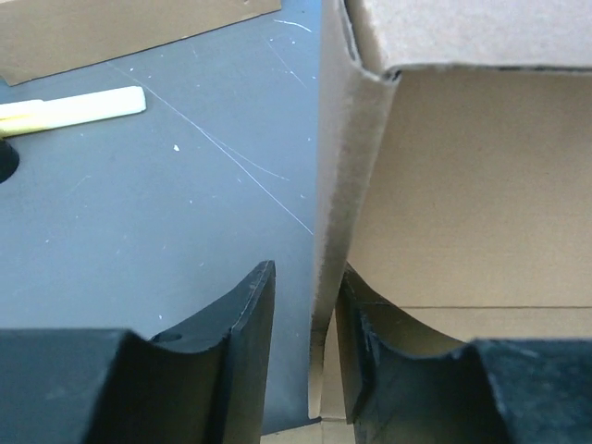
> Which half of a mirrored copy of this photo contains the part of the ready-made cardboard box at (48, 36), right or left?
Right
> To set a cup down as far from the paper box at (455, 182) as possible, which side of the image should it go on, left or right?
Left
